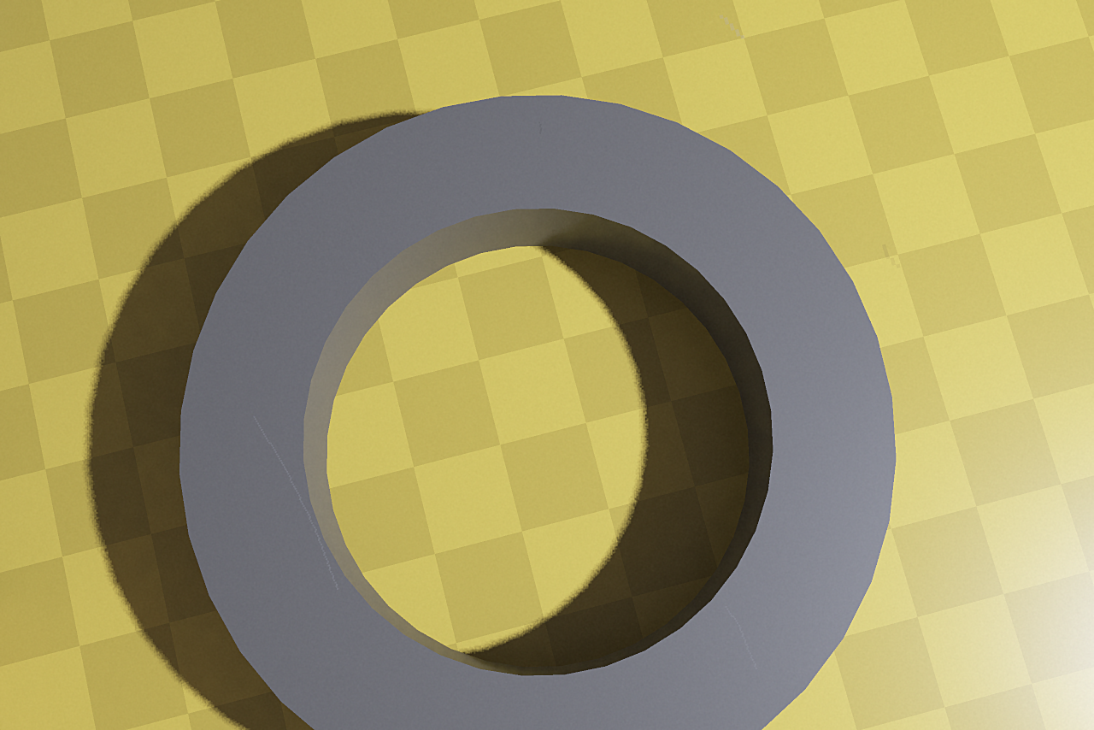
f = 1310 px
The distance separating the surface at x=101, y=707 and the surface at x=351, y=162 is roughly 10.4 centimeters.
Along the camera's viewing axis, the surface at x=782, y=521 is 20.9 centimeters out.
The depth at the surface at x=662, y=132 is 22.0 centimeters.
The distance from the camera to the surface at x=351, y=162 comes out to 21.9 centimeters.
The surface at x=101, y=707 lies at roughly 22.7 centimeters from the camera.
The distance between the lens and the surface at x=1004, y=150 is 24.5 centimeters.
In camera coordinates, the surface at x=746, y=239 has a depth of 21.7 centimeters.
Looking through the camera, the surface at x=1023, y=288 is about 24.1 centimeters away.
